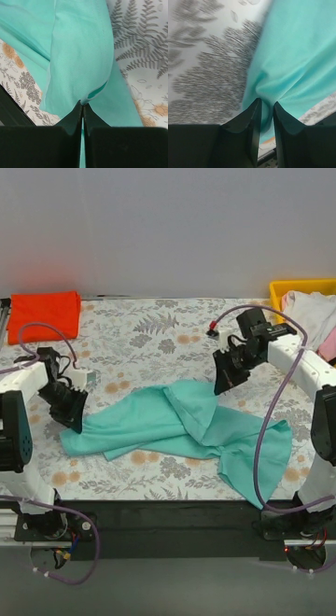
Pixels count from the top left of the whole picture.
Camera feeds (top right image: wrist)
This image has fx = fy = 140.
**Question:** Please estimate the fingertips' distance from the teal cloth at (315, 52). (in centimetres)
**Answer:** roughly 7.8 centimeters

